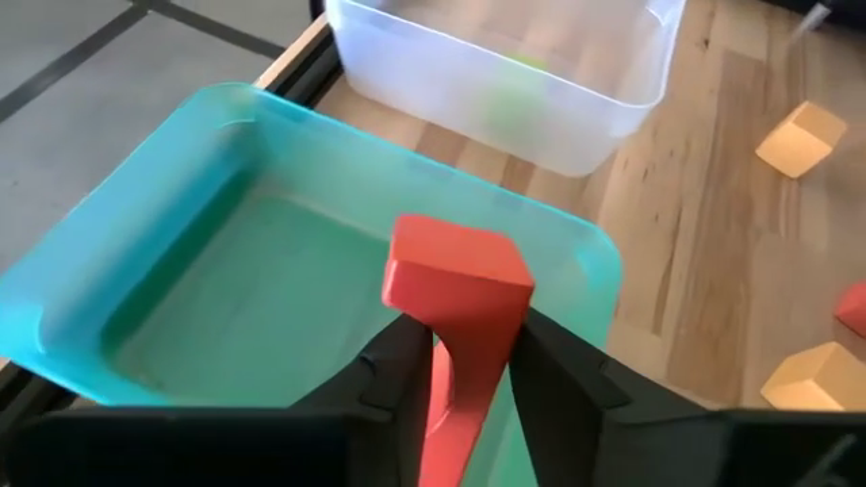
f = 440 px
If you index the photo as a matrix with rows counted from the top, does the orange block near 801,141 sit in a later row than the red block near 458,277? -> no
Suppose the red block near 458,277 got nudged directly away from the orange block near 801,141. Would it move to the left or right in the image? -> left
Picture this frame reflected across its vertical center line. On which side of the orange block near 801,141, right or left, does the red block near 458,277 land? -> right
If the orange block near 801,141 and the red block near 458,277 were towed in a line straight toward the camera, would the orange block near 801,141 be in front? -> no
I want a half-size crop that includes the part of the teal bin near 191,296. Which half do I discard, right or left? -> right
